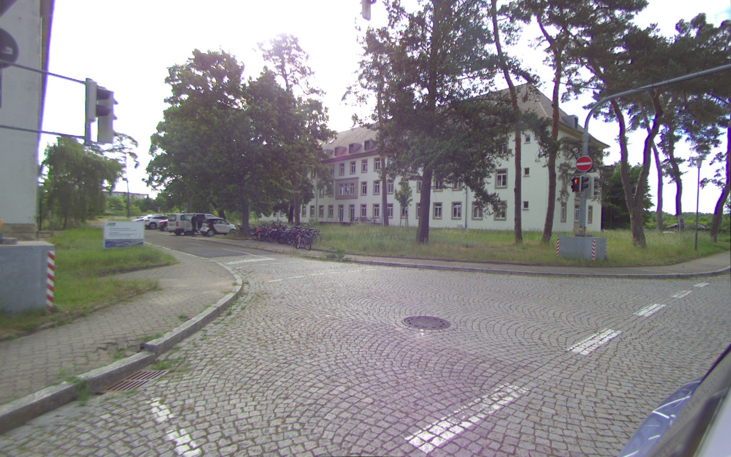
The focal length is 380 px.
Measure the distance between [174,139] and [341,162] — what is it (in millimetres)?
42718

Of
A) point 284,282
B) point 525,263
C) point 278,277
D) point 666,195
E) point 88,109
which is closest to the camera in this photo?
point 88,109

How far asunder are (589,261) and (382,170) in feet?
32.2

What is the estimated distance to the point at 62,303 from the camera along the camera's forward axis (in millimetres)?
5710

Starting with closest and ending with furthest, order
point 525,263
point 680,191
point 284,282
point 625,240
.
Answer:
point 284,282 < point 525,263 < point 625,240 < point 680,191

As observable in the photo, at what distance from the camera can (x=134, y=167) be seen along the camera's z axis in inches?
3108

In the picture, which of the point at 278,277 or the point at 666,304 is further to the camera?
the point at 278,277

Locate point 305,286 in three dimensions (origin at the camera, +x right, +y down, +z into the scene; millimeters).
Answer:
(-1290, 1400, 8876)

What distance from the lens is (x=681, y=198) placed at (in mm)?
40439

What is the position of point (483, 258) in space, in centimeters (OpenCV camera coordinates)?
(473, 127, 1459)

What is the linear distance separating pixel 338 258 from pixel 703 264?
15.0 metres

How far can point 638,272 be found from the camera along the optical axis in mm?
12649

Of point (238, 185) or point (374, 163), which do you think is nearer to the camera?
point (238, 185)

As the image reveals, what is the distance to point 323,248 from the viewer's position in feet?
60.8

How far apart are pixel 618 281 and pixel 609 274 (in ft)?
6.69

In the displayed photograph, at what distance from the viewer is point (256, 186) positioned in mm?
26458

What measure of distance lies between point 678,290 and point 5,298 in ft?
42.1

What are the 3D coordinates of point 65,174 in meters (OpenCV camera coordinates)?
(-21.89, -3.49, 28.02)

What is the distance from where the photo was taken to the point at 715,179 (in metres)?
76.7

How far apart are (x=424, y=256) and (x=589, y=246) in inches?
253

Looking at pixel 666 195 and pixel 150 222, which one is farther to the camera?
pixel 150 222

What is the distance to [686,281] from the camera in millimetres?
10943

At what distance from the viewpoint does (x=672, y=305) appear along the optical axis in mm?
7121
